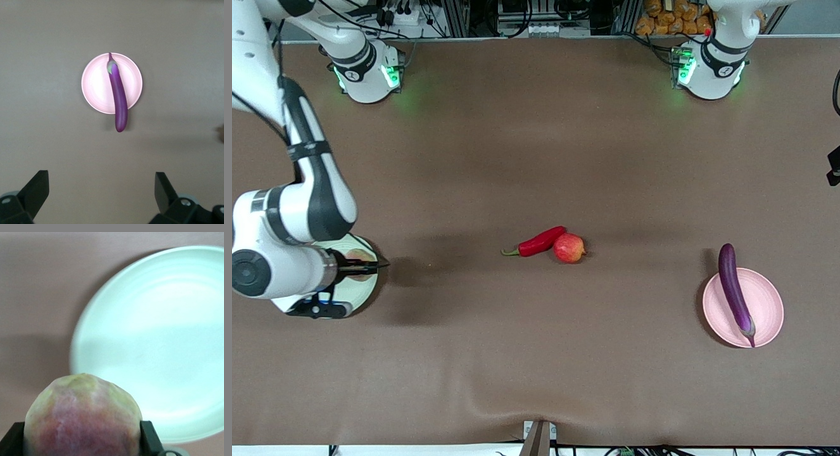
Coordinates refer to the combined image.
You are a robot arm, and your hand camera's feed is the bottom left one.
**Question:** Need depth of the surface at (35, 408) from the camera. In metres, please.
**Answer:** about 0.145m

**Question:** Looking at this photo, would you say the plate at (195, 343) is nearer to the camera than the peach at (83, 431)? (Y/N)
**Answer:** N

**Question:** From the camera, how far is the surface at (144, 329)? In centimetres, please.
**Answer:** about 25.1cm

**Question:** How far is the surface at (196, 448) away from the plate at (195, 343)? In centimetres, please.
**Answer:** about 15.9cm

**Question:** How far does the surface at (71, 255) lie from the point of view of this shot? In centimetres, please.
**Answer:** about 22.4cm

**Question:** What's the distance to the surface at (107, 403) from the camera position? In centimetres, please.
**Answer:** about 14.3cm

